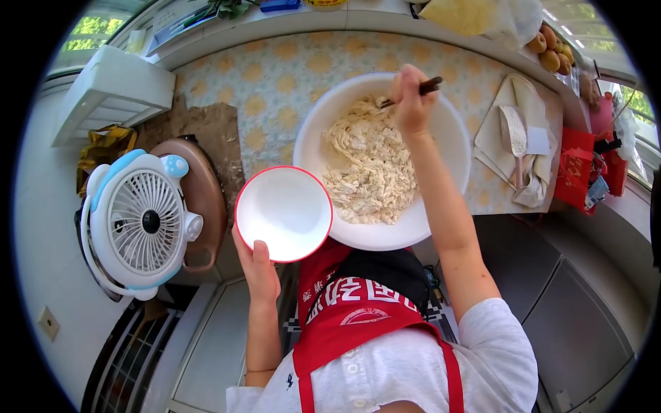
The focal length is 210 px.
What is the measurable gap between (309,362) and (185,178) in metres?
0.428

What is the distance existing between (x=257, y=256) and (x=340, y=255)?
14.50 inches

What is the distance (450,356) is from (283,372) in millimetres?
215

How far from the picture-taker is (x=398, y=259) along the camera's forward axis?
470mm

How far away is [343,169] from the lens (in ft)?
1.540

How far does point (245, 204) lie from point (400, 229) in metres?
0.337

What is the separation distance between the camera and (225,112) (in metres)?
0.429

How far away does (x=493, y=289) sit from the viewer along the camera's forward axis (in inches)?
8.67

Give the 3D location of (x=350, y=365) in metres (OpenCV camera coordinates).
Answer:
(0.020, 0.172, 0.185)

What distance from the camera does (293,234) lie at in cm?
30.2

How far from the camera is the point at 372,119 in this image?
416 millimetres

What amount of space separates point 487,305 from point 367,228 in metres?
0.312

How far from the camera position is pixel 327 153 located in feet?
1.503

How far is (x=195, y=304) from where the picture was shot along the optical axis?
1.281m

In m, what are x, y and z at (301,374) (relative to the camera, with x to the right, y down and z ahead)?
(-0.038, 0.196, 0.193)

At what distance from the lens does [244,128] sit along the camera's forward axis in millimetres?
450

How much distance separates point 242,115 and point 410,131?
376 millimetres

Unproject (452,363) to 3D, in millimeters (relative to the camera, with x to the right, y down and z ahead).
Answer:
(134, 173, 159)
